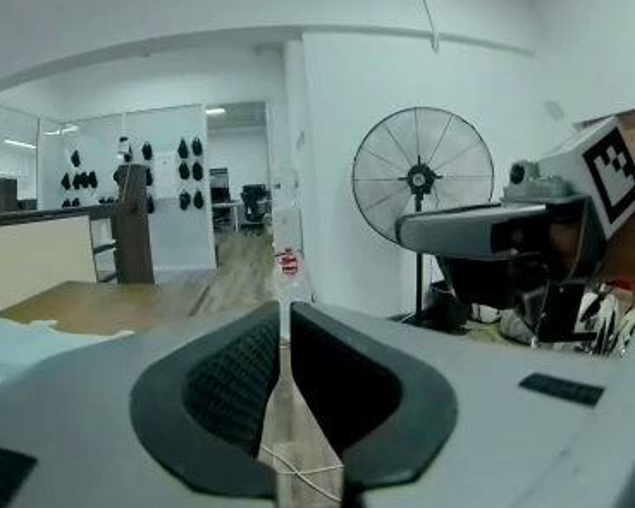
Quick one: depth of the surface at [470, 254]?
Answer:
15 cm
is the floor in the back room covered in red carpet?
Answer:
no, it looks like a wood-style floor.
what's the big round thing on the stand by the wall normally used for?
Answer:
it's a fan, so it's used to blow air around and cool the room.
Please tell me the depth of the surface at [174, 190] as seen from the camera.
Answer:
316 cm
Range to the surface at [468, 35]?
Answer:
153 cm
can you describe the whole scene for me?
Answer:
it's a bright indoor space with white walls, seen past a pair of dark gripper fingers. there's a large standing fan and another piece of robotic gear with a black and white marker on the right, and a wooden surface on the left. in the back, dark objects hang on a pale wall next to a doorway leading to a room with office chairs.
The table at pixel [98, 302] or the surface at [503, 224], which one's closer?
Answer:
the surface at [503, 224]
